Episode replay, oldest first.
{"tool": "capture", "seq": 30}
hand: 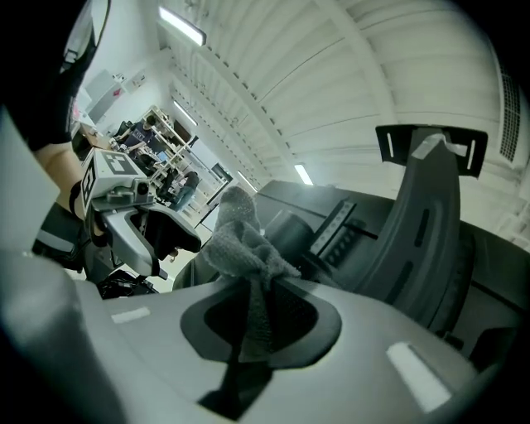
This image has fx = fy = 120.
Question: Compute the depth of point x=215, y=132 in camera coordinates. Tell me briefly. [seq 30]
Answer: Estimated at 3.90m.

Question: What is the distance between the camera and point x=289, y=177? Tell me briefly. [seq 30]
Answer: 3.09m from the camera.

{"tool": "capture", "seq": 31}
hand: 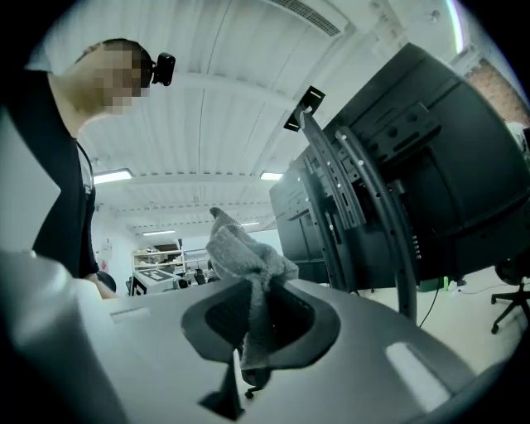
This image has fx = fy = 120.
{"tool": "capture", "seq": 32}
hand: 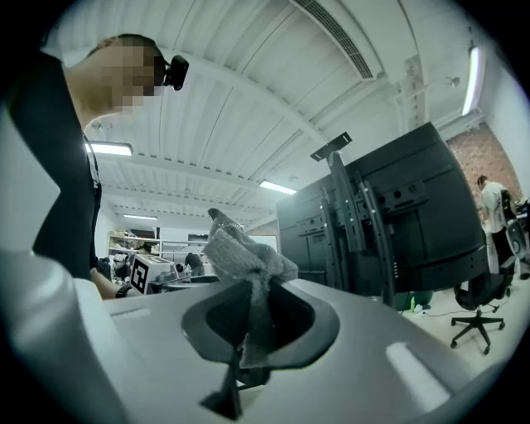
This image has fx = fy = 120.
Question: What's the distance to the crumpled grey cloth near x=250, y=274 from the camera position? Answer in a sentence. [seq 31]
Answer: I'd say 0.10m.

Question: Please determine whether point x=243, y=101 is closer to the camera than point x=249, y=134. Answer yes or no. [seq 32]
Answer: Yes.

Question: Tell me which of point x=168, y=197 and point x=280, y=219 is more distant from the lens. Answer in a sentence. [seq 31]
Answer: Point x=168, y=197, it's more distant.

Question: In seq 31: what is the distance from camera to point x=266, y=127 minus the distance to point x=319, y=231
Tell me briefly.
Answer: Estimated 1.27m.

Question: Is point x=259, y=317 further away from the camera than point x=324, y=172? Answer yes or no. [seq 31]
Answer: No.

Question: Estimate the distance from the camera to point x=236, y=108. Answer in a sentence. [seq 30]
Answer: It's about 2.14m away.

